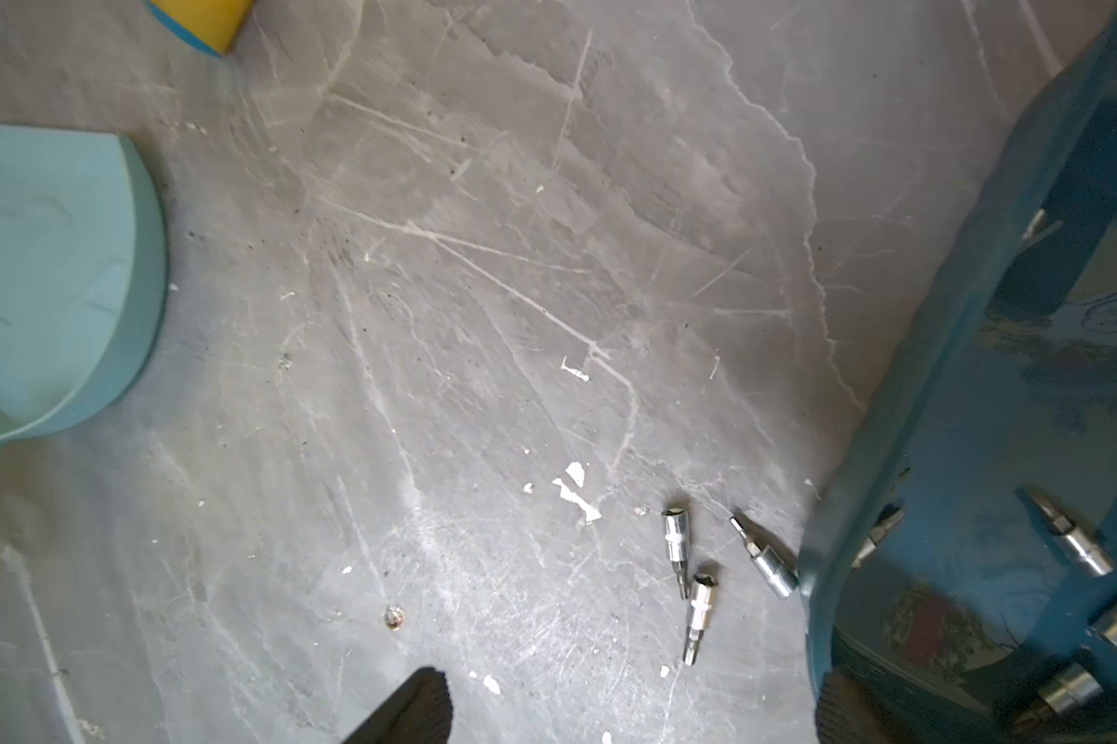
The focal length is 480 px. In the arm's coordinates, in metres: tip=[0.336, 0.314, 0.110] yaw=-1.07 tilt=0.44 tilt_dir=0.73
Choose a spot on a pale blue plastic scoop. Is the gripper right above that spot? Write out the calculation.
Pale blue plastic scoop: at (84, 253)
Going straight down, the gripper lands at: (653, 544)
Gap right in the picture ≈ -0.254 m
Gap up in the picture ≈ 0.115 m
Picture right, in the arm's axes = (cos(yaw), sin(yaw)) = (cos(-1.07), sin(-1.07)) = (0.480, -0.877)
Picture up, in the arm's axes = (-sin(yaw), cos(yaw)) = (0.877, 0.480)
Move = gap right * picture right + gap up * picture up = -0.254 * (0.480, -0.877) + 0.115 * (0.877, 0.480) = (-0.021, 0.278) m
New position = tip + move = (0.336, 0.314) + (-0.021, 0.278) = (0.315, 0.592) m
Distance to move = sqrt((-0.021)^2 + 0.278^2) = 0.279 m
Lined up (within 0.02 m)? 0.279 >= 0.02, so no
